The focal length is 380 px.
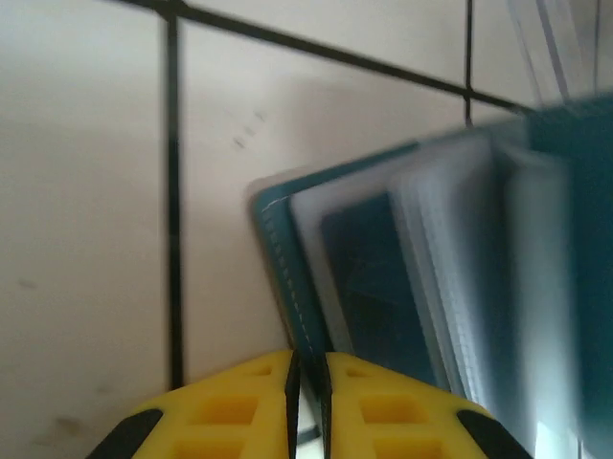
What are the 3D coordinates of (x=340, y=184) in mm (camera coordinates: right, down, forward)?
(9, -12, 99)

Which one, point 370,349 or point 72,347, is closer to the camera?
point 72,347

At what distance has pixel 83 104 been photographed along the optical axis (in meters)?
0.069

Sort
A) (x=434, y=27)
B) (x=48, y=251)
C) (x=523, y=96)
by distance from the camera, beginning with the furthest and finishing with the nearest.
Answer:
(x=523, y=96), (x=434, y=27), (x=48, y=251)

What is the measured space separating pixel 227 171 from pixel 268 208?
0.043 feet

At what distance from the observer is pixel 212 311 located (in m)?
0.084

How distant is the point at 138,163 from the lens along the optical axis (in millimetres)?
74

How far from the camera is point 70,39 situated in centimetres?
6.7

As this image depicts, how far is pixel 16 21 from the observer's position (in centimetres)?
6.3

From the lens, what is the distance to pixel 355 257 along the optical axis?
98 millimetres

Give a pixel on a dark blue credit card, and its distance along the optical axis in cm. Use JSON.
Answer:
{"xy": [369, 287], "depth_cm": 9.9}

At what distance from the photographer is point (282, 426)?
65 millimetres

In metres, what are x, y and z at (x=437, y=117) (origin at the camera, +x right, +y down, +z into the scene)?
(0.043, -0.037, 0.122)

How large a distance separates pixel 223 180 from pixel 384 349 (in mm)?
60

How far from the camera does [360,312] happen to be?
0.325 ft

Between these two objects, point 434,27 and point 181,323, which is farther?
point 434,27

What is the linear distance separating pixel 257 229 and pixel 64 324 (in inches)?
1.66
